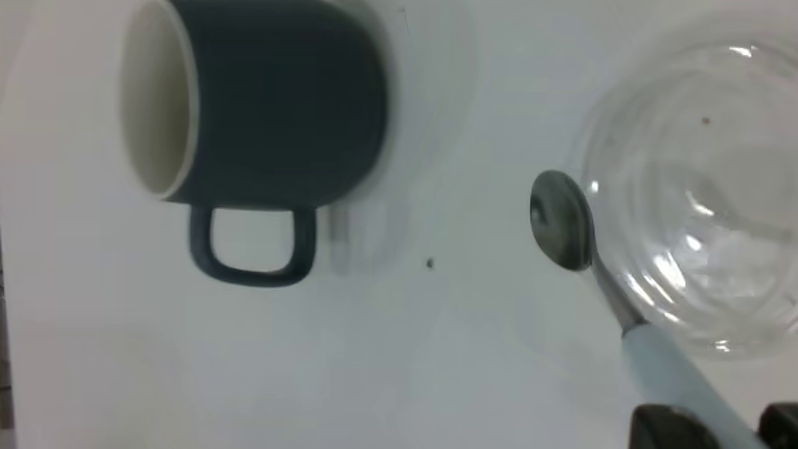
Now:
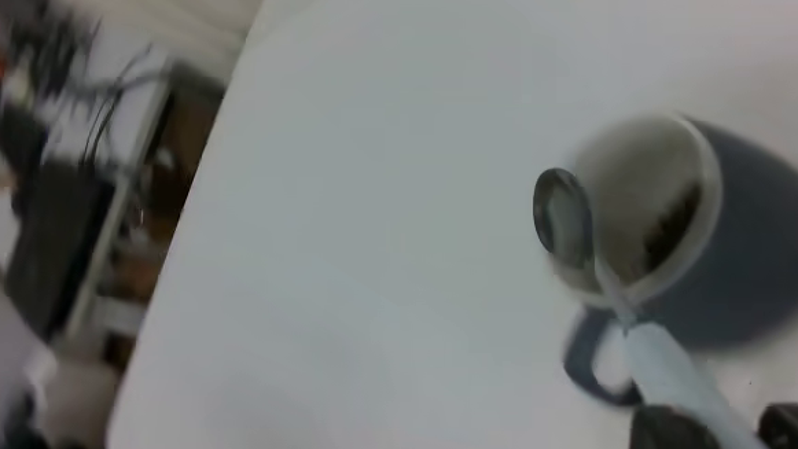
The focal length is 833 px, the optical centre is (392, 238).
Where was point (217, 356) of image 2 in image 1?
[67, 405]
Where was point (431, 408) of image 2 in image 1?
[207, 363]
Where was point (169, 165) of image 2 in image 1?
hidden
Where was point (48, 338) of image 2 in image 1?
out of view
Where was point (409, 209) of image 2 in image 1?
[139, 193]
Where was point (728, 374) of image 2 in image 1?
[362, 214]
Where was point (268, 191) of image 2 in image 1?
[49, 234]
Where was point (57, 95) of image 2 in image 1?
out of view
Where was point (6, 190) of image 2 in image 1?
out of view
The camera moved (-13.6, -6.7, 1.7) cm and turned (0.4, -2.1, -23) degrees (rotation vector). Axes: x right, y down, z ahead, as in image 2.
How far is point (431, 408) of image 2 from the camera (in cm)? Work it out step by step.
Same point in image 1: (207, 363)
Lens distortion: small
With the camera's turn undone = (207, 363) rotated by (-0.4, 2.1, 23) degrees = (203, 292)
Disparity in x = 203 − 431 = -228 px
Pixels from centre = 203 − 392 = -189 px
Depth = (focal length × move right − pixels from centre × move ahead) ÷ disparity = (833 × (-13.6) − (-189) × 1.7) ÷ (-228) = (-11328.8 − (-321.3)) ÷ (-228) = -11007.5 ÷ (-228) = 48.3 cm
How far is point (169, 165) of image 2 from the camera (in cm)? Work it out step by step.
Same point in image 1: hidden, so can't triangulate
Estimated depth ≈ 122.4 cm
